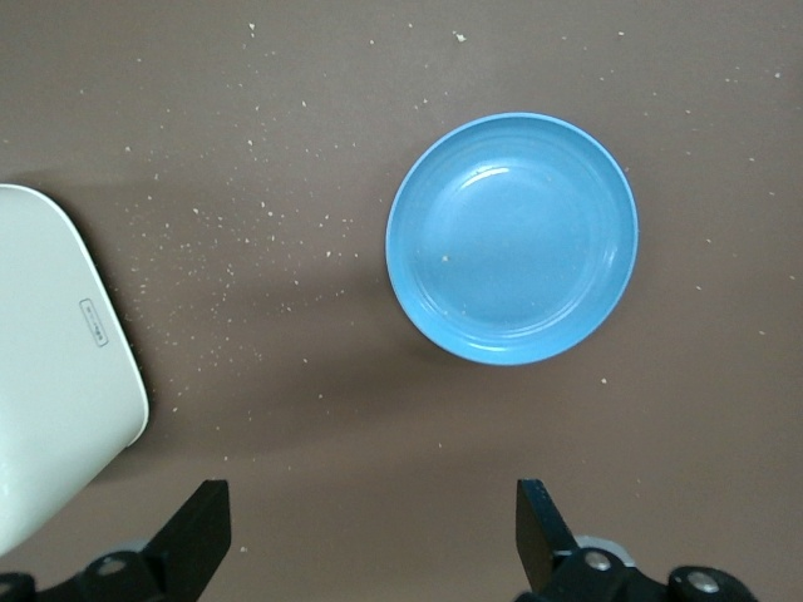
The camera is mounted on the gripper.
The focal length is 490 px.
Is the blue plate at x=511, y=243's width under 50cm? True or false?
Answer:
True
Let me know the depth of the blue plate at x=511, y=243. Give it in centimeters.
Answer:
It's about 39.8cm away.
